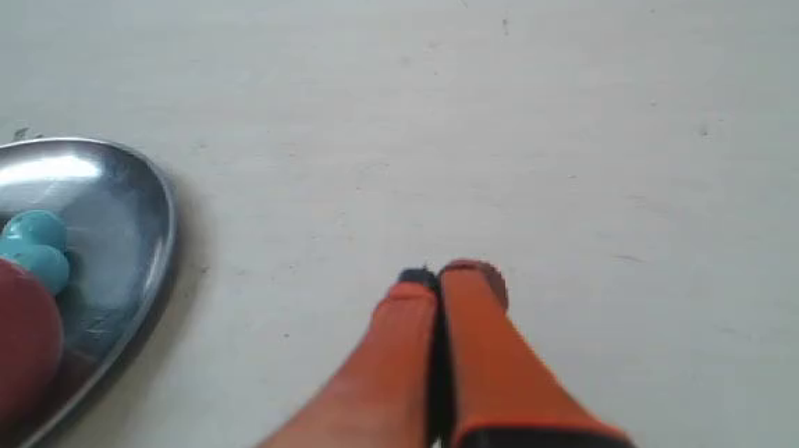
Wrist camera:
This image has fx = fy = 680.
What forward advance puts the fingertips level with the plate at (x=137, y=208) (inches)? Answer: 10.4 inches.
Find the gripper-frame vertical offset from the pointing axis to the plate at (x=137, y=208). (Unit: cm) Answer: Down: 10.9 centimetres.
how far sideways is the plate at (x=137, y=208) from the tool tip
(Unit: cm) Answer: Left: 17.5 centimetres.
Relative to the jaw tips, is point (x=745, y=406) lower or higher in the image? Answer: Lower.
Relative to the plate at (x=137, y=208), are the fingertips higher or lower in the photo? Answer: Lower.
